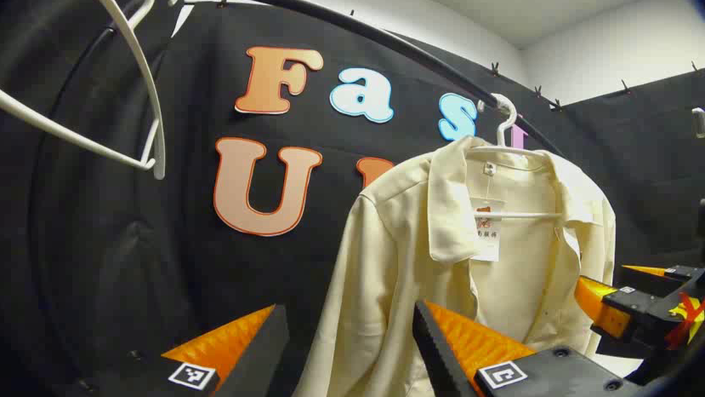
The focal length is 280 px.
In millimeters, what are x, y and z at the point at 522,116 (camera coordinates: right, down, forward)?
(759, -402, 987)

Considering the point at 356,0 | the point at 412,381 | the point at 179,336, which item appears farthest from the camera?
the point at 356,0

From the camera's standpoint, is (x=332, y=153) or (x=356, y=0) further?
(x=356, y=0)

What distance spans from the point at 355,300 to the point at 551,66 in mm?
2376

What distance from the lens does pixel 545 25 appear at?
4.300 feet

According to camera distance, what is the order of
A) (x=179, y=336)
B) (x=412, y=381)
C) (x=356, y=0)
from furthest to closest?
(x=356, y=0)
(x=179, y=336)
(x=412, y=381)

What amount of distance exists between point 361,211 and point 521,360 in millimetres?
288

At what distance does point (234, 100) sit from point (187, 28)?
46.2 centimetres

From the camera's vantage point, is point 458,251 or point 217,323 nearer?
point 458,251

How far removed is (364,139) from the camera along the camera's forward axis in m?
0.813

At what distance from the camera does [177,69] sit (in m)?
0.703

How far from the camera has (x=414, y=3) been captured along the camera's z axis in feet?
4.279

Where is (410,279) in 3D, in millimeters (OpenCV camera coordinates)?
(69, 111, 310)

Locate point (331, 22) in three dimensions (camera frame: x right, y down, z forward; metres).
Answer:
(-0.020, -0.188, 0.207)

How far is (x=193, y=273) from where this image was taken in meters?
0.747

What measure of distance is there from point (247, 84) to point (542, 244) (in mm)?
901

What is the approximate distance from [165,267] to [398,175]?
2.649ft

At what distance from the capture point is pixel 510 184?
0.328 metres

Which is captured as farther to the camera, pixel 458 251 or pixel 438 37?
pixel 438 37

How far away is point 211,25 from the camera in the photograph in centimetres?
73.0

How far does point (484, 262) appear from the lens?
0.310 meters

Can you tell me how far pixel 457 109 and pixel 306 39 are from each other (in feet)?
2.030

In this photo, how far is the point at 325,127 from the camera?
0.796 m
